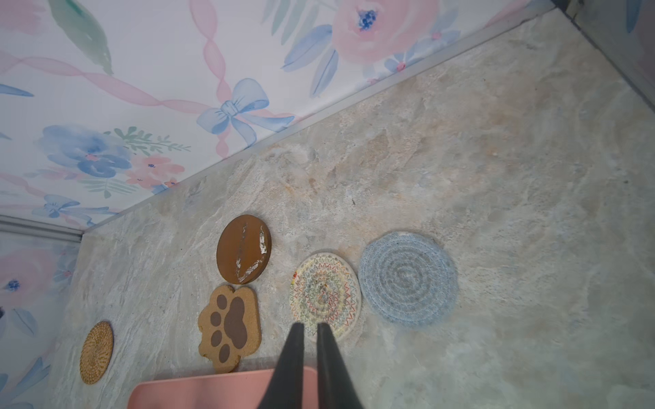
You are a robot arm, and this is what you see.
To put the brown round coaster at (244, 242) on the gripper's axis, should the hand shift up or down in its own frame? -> down
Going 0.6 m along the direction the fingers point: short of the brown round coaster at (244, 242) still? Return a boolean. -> false
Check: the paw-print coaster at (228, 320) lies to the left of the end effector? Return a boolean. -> true
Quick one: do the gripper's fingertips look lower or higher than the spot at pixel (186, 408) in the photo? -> higher
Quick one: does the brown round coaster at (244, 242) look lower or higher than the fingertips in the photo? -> higher
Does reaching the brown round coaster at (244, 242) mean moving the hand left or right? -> left
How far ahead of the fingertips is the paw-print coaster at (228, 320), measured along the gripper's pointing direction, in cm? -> 18.9
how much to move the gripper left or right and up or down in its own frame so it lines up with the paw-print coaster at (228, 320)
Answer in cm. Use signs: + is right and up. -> -13.7, -23.2
